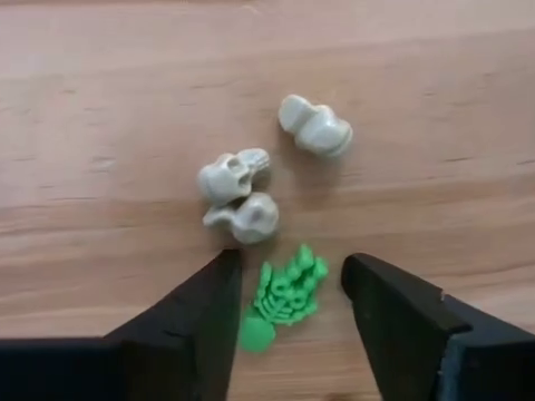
sideways offset of the green skeleton trinket located at (284, 294) from fingertips	5 mm to the left
